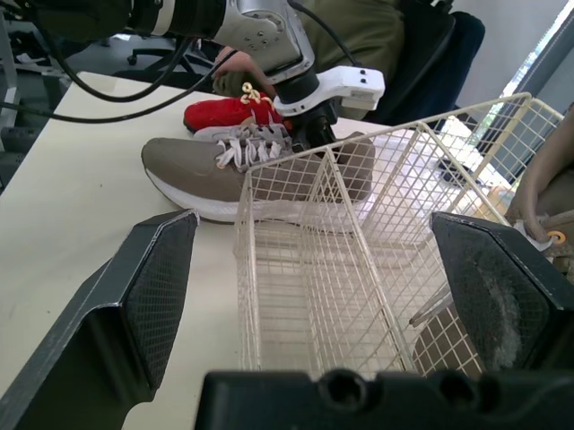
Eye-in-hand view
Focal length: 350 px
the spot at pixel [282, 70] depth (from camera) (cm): 34.4
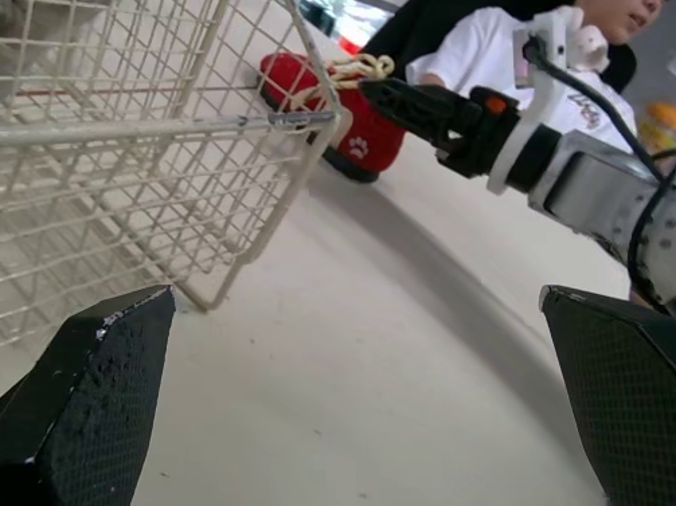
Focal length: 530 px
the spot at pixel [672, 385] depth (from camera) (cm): 6.7
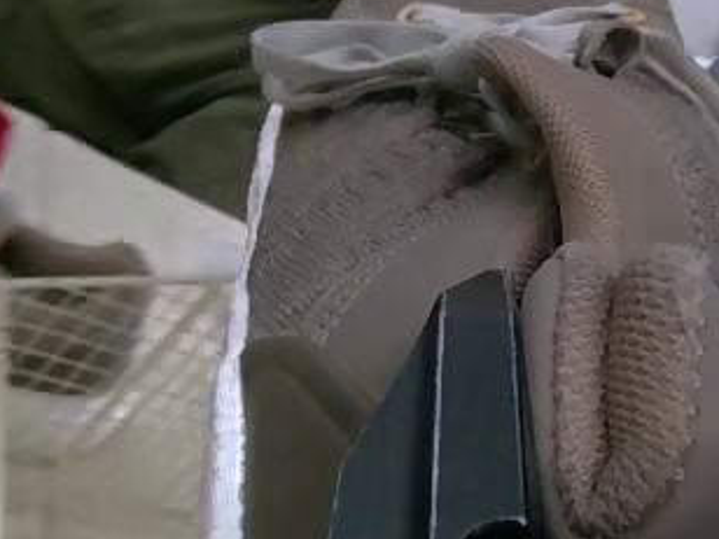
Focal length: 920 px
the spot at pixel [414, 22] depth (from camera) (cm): 15.3
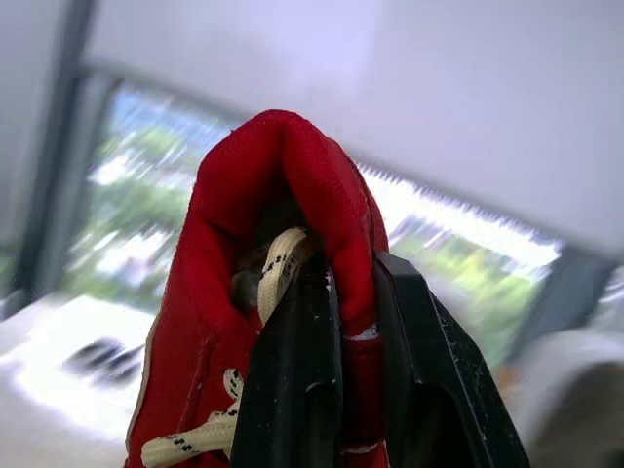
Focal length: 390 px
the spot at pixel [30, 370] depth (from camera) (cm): 43.8
